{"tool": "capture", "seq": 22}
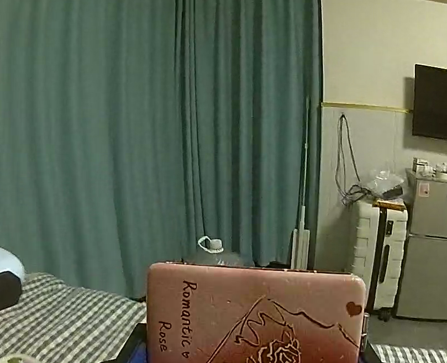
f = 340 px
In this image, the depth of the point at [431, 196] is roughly 1.50 m.
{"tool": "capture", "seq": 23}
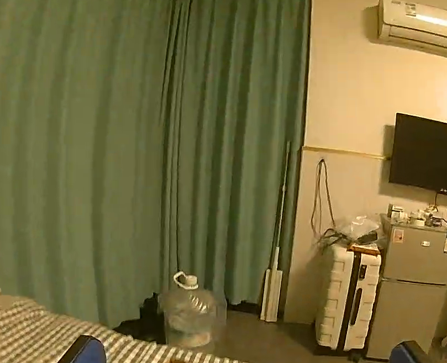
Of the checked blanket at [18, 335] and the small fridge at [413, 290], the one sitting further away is the small fridge.
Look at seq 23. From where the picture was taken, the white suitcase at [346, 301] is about 1.65 m away.
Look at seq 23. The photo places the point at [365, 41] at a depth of 1.98 m.
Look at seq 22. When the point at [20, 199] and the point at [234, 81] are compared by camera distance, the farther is the point at [234, 81].
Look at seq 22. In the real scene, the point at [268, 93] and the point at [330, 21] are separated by 0.64 m, point to point.
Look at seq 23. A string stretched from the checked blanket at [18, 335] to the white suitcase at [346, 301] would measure 1.57 m.
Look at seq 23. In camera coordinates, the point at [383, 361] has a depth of 1.61 m.
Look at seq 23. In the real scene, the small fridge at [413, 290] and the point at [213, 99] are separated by 1.74 m, point to point.
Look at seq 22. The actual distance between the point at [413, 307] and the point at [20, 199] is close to 1.99 m.
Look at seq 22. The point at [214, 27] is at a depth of 2.20 m.
